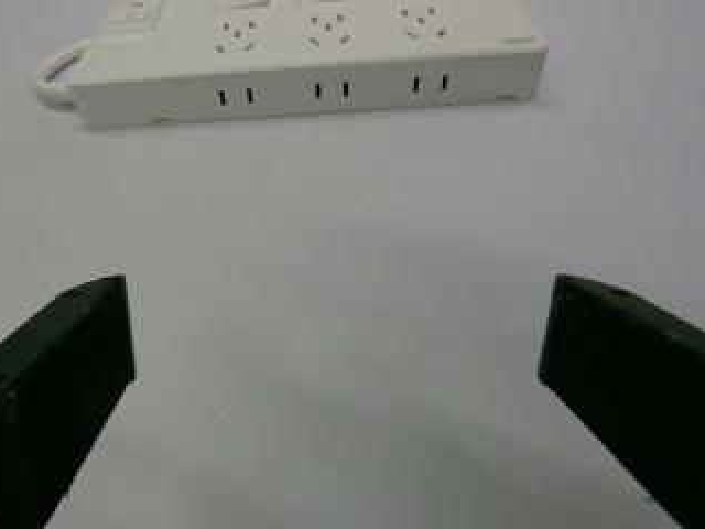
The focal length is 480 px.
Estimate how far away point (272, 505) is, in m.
0.116
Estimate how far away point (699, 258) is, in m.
0.154
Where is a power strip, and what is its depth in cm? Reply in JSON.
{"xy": [201, 60], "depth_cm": 21.7}
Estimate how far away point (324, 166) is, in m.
0.199
